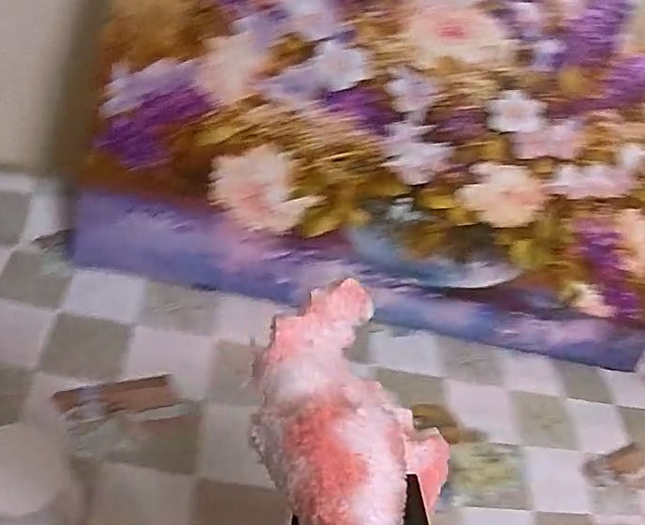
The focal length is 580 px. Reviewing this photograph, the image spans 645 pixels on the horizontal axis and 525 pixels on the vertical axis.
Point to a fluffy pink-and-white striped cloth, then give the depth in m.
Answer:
(343, 488), 0.087 m

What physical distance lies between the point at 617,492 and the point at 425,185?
12.75 inches

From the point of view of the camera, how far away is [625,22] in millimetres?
409

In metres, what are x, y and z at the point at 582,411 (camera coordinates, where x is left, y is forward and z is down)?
(-0.252, 0.501, 0.138)

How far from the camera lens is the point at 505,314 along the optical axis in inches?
20.52

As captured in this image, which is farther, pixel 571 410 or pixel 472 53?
pixel 571 410

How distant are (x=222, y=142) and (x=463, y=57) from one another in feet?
0.65

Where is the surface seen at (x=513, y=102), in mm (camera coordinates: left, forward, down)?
(-152, 438, -133)

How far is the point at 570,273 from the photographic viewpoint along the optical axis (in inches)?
19.99

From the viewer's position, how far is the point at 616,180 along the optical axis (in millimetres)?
470

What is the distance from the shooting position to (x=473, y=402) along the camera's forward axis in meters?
0.47

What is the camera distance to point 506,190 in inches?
18.48

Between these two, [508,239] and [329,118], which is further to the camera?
[508,239]

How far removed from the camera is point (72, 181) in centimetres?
48.6

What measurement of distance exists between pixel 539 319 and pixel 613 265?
0.09 m

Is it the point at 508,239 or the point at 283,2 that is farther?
the point at 508,239

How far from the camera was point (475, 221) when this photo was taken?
0.48 metres

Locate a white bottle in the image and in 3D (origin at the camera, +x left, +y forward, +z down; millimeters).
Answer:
(25, 499), at (140, 225, 104)

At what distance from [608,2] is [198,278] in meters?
0.42
